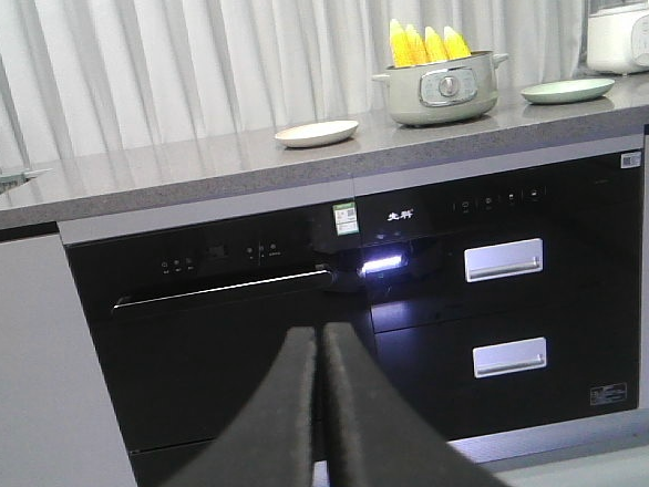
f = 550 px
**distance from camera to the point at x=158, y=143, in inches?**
66.0 inches

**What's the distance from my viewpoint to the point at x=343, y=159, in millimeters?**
1071 millimeters

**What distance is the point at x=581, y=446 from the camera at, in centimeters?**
137.8 centimeters

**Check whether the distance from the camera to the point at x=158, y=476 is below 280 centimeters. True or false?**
true

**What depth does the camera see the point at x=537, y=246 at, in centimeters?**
117.8 centimeters

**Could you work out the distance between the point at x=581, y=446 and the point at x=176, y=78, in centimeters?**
147.2 centimeters

